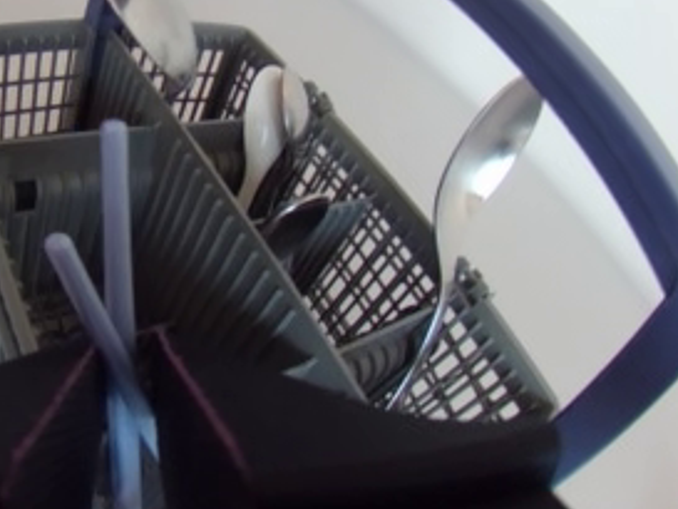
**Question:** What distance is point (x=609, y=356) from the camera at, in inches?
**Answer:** Somewhere near 17.9 in.

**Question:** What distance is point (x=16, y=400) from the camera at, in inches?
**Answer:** Somewhere near 2.2 in.

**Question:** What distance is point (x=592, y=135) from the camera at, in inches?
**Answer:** Somewhere near 3.3 in.

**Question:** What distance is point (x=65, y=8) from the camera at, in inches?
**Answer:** Somewhere near 16.3 in.

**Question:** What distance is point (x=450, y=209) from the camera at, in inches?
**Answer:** Somewhere near 7.4 in.

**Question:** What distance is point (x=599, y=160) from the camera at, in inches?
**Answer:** Somewhere near 3.3 in.

